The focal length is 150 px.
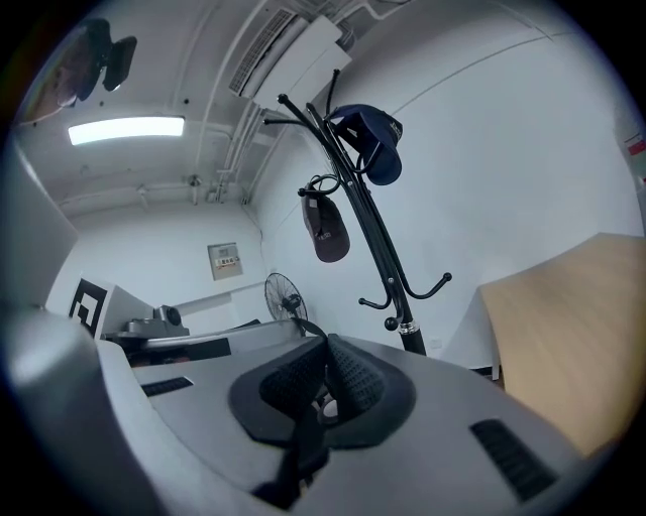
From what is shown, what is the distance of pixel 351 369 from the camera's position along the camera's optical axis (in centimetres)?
7.6

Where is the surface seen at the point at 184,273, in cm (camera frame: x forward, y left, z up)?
(173.8, 202.5, -22.8)

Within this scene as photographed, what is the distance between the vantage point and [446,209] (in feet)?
2.736

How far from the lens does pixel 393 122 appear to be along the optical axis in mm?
256

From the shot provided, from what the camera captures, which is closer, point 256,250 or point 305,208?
point 305,208

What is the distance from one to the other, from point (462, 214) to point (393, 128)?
89.9 centimetres

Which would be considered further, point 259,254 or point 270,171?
point 259,254

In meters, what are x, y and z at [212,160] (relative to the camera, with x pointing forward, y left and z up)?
(1.695, 1.626, 1.408)

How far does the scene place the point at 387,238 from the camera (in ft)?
1.122

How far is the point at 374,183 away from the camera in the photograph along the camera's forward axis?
1.096 feet

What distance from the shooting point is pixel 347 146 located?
49.88 inches

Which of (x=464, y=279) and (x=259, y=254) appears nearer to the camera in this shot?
(x=464, y=279)

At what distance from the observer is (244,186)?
244.2 cm

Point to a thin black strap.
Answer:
(294, 444)

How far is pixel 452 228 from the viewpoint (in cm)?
82.8

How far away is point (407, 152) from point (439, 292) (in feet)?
3.488

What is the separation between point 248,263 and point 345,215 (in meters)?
1.879

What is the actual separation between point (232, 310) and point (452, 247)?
2728mm
